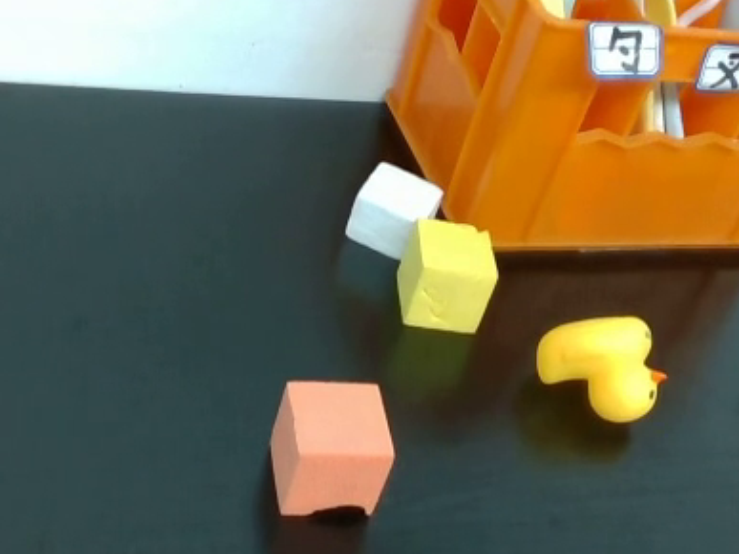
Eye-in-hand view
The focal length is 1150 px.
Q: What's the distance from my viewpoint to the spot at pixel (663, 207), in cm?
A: It's roughly 60.5cm from the lens.
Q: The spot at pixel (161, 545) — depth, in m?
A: The depth is 0.409m.
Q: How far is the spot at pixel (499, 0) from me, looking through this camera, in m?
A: Around 0.539m.
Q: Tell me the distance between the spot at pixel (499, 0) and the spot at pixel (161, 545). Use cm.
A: About 29.1cm apart.
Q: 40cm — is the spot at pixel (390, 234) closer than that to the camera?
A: No
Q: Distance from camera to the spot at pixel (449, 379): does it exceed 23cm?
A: Yes
